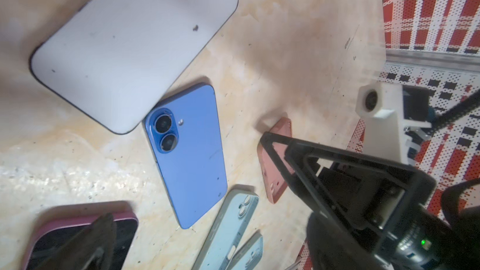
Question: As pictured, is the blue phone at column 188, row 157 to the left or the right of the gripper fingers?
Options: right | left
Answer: left

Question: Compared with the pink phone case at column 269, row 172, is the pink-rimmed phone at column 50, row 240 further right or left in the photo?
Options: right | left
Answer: left

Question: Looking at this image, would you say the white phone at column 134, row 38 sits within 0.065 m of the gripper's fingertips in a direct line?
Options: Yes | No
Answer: No

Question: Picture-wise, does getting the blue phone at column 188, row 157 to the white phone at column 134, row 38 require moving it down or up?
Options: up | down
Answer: up

